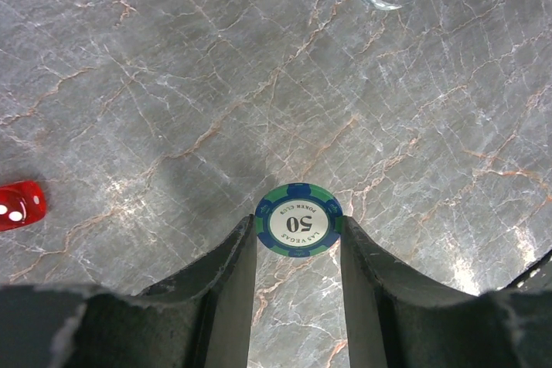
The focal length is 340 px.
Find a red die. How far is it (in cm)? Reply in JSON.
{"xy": [11, 205], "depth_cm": 13.1}
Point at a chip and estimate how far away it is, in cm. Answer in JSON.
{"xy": [298, 209], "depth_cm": 14.2}
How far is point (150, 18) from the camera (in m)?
0.152
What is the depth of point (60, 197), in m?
0.151
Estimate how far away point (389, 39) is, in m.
0.194
